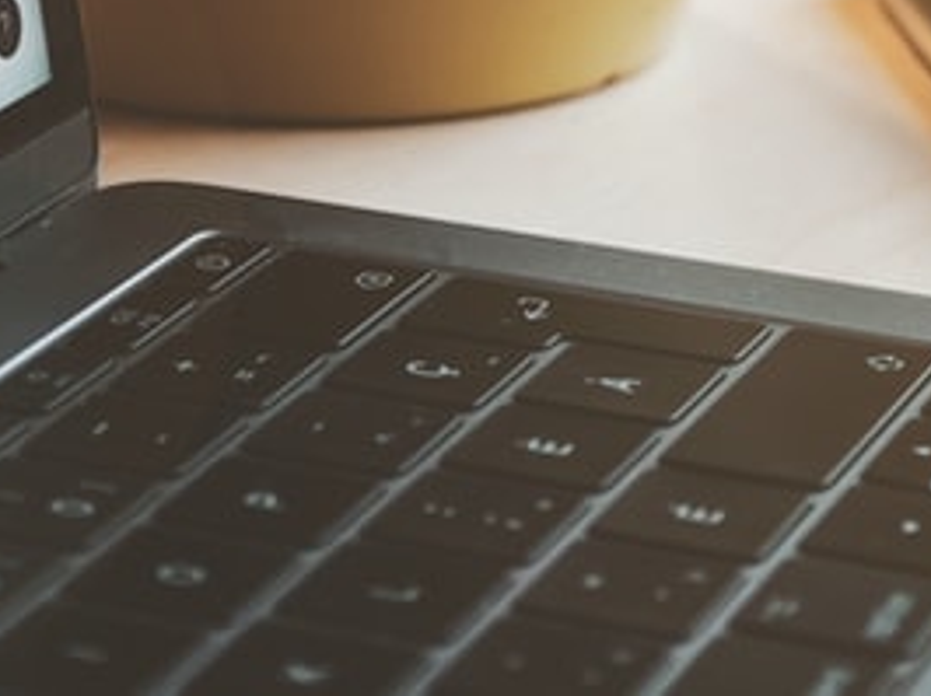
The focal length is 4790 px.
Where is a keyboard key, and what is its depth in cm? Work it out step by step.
Position in the image: (582, 320)
Edges: (418, 306), (757, 337)
Apparent size = √((757 − 418)² + (337 − 306)²) = 340 px
Actual size ≈ 3.3 cm
Distance = focal length × actual size ÷ apparent size = 4790 × 3.3 ÷ 340 = 46.5 cm
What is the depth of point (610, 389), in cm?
44.8
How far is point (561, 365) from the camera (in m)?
0.454
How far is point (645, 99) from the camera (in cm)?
56.5
